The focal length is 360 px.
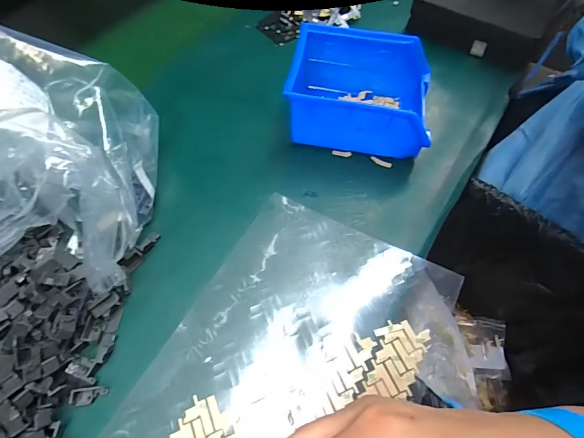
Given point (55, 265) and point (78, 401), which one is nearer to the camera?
point (78, 401)

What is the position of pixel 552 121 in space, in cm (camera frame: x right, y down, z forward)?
(38.0, -14.3, 52.1)

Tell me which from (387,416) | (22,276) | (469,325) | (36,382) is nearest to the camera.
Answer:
(387,416)

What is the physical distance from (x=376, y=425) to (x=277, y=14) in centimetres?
48.1

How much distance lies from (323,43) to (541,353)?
59.0 centimetres

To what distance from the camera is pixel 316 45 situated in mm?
357

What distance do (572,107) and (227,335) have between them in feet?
1.80

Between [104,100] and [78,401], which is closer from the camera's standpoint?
[78,401]

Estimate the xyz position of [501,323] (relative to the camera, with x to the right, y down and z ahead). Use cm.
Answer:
(41.5, 20.6, 70.7)

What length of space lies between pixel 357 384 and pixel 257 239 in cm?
14.3

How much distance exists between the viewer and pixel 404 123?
0.31 meters

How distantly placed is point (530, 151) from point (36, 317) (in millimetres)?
647

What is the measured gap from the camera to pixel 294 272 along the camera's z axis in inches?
12.02

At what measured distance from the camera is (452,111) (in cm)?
40.8

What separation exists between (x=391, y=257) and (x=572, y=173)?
37.2cm

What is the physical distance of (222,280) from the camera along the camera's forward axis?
0.30 metres

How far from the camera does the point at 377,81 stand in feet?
1.28

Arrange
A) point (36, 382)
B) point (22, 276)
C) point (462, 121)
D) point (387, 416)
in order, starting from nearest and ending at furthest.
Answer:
point (387, 416), point (36, 382), point (22, 276), point (462, 121)

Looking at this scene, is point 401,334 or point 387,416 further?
point 401,334

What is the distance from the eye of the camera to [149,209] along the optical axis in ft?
1.06

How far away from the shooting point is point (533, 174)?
1.787ft

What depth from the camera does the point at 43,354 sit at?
0.810ft

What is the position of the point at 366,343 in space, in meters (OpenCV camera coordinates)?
(0.057, 0.095, 0.272)
